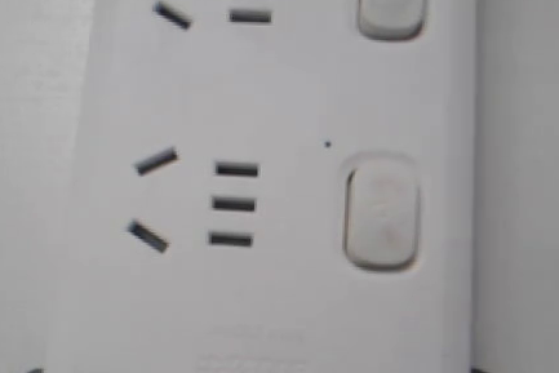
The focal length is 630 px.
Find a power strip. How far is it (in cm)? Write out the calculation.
Position in the image: (258, 351)
Edges: (67, 251), (470, 257)
Size in the image = √((470 - 67)² + (257 - 251)²) = 403 px
Physical size ≈ 6.7 cm
Depth = focal length × physical size / size in the image = 630 × 6.7 / 403 = 10.5 cm
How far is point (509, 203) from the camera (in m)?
0.139
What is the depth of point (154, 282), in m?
0.103
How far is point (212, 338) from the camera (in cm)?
10.1
